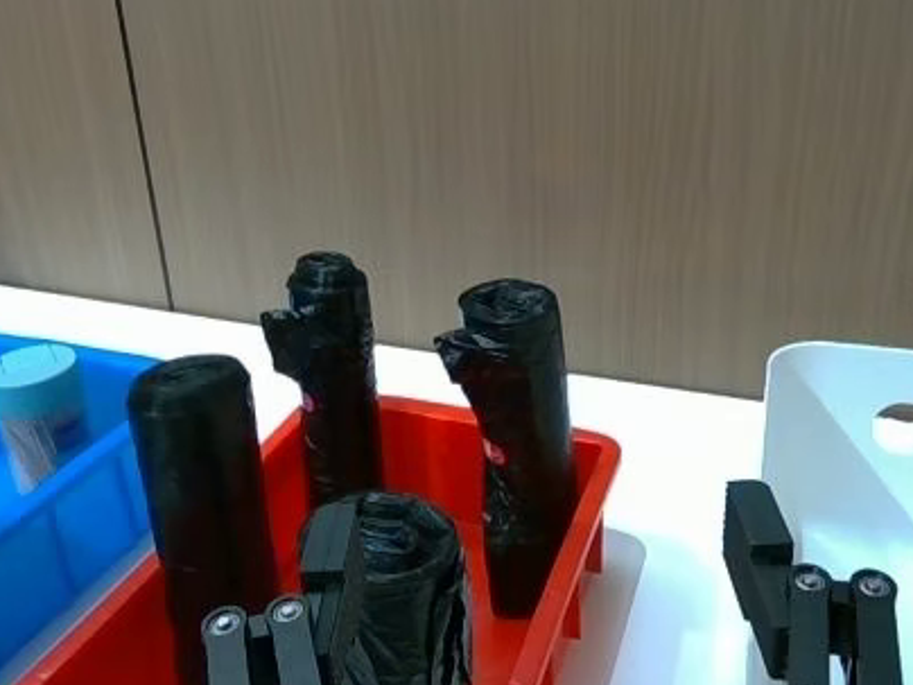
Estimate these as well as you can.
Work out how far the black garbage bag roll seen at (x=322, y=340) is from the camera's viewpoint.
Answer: I'd estimate 17.0 inches.
